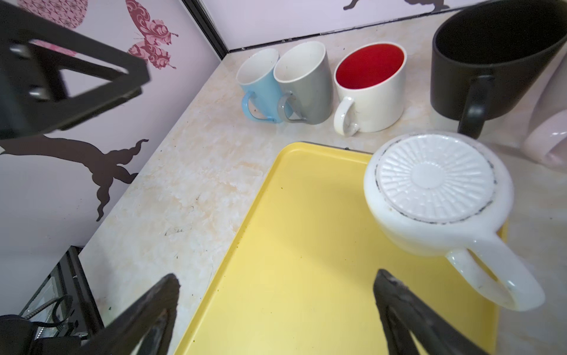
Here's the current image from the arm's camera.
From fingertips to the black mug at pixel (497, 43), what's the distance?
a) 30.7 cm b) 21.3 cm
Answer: a)
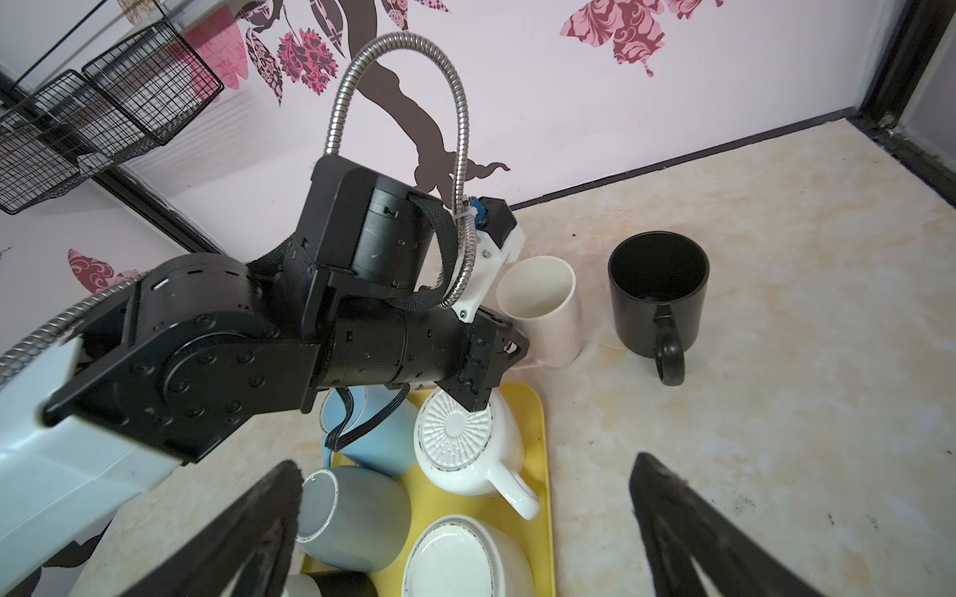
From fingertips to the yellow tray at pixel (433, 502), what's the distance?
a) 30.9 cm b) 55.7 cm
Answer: a)
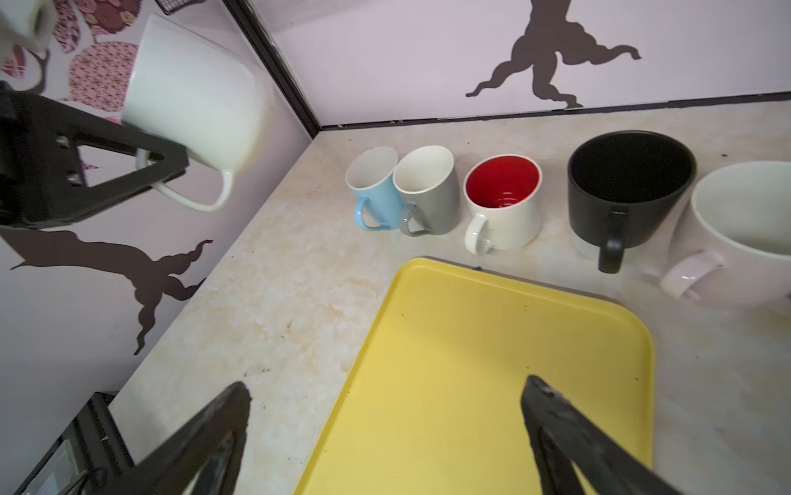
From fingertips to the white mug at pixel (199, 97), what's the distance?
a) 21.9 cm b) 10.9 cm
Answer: a)
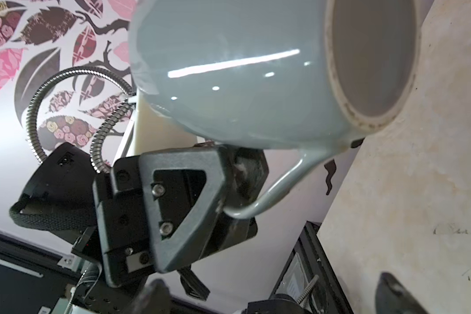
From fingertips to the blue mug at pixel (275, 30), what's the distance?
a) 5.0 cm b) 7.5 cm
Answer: b)
